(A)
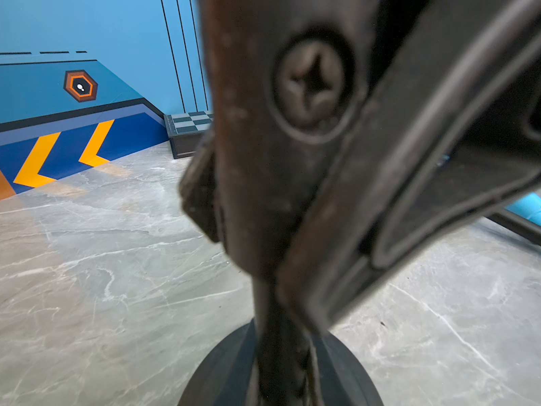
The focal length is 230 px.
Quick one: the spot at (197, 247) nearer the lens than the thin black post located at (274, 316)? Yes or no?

no

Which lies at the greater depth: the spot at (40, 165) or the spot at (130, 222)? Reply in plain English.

The spot at (40, 165) is more distant.

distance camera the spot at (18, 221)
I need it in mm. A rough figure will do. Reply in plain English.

Roughly 282 mm from the viewpoint.

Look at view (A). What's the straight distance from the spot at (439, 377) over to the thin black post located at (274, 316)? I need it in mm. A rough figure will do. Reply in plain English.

I get 149 mm.

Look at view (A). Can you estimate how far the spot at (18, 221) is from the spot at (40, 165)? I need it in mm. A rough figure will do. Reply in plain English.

Best guess: 136 mm.

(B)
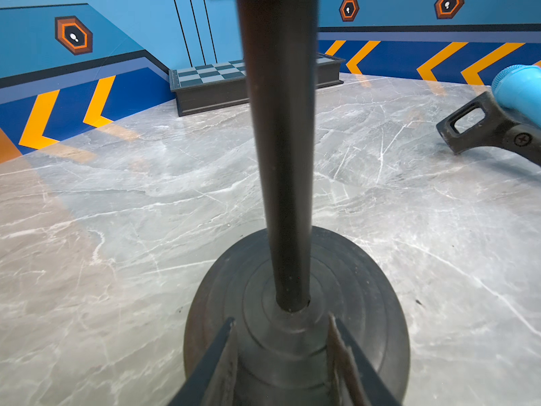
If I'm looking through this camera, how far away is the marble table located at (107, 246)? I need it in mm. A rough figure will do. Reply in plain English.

184 mm from the camera.

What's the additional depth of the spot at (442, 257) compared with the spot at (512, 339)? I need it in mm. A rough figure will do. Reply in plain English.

36 mm farther.

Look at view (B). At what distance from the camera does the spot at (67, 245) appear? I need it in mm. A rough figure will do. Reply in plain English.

189 mm from the camera.

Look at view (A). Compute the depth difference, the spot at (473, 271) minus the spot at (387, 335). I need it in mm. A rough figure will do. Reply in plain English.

Roughly 39 mm.

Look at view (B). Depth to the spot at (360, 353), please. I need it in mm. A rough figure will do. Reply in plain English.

It's 72 mm away.

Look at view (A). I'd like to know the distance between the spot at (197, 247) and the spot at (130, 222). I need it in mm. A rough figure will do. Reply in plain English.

98 mm or so.

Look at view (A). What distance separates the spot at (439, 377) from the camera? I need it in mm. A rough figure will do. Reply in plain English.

Roughly 137 mm from the viewpoint.

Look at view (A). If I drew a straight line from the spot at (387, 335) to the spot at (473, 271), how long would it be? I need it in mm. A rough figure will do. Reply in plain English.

It's about 113 mm.

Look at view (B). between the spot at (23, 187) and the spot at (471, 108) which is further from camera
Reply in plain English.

The spot at (23, 187), by depth.

